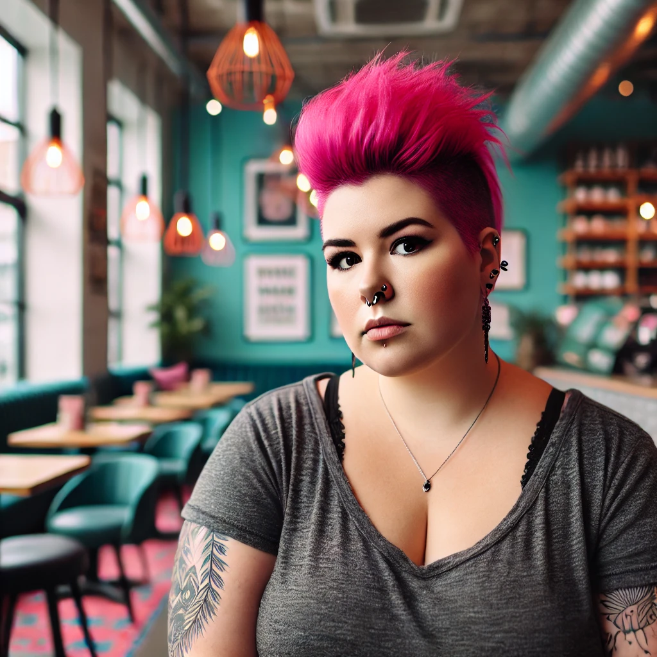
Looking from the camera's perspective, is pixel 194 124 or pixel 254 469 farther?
pixel 194 124

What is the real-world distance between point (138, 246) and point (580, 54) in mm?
4923

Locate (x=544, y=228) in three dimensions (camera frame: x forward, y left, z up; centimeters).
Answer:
(759, -257, 120)

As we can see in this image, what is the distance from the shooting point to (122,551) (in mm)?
4164

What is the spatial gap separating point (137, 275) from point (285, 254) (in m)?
1.75

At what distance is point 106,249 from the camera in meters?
5.78

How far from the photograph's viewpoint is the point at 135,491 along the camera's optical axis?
313 cm

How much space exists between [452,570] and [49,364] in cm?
501

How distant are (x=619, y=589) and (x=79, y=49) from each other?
18.4ft

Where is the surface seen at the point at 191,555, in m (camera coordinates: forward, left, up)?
(0.87, 0.19, -0.31)

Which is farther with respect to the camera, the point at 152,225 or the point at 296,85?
the point at 296,85

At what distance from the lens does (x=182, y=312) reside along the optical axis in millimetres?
7008

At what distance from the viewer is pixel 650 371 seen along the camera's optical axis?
2.59m

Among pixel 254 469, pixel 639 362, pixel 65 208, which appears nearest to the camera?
pixel 254 469

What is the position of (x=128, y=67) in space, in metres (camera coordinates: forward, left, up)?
(6.40, 2.01, 2.62)

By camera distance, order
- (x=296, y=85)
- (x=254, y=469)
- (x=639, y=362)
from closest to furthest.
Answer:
(x=254, y=469)
(x=639, y=362)
(x=296, y=85)

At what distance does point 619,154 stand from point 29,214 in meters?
6.12

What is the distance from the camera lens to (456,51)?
620 centimetres

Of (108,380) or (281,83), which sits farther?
(108,380)

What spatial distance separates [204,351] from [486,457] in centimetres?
718

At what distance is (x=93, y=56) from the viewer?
5.49 metres

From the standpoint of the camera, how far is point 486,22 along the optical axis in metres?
5.96

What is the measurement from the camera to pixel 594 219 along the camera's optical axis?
7148 millimetres
